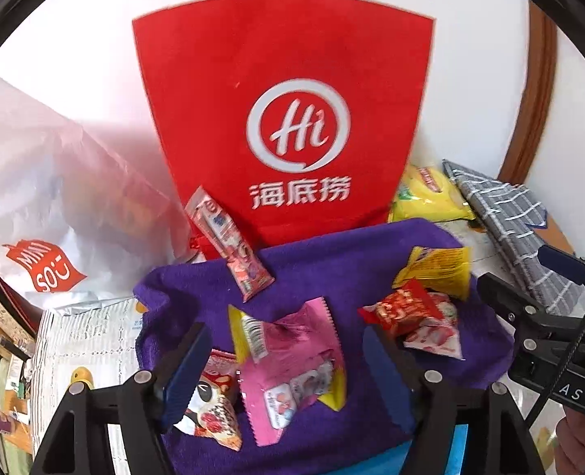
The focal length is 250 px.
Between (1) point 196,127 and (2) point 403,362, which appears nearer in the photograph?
(2) point 403,362

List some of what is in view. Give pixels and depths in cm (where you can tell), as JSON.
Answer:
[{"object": "red Hi bag", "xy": [283, 113], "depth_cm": 17.7}, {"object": "purple towel", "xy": [332, 255], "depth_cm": 27.5}, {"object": "white Miniso bag", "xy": [47, 222]}, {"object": "long pink-red packet", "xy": [228, 241], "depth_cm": 20.9}, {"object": "pink packet", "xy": [292, 360], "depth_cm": 14.6}]

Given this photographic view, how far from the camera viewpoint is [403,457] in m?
0.100

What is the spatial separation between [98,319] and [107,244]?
126 mm

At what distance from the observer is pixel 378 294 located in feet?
0.820

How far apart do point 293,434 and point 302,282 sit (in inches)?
6.00

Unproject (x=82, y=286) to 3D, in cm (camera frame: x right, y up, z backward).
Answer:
(-21.9, -4.5, -18.9)

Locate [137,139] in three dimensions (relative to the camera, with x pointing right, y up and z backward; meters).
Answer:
(-0.188, 0.126, -0.249)

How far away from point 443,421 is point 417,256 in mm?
238

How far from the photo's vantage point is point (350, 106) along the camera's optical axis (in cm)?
18.0

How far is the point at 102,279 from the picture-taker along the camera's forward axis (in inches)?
7.64

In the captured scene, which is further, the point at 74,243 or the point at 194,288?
the point at 194,288

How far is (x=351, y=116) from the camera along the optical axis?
0.187 metres

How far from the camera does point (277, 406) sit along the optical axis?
13.2cm

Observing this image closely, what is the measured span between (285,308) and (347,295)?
2.61 inches

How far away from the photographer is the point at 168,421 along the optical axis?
0.055 meters

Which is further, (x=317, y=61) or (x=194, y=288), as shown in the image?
(x=194, y=288)

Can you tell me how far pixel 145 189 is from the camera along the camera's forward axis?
0.231 m
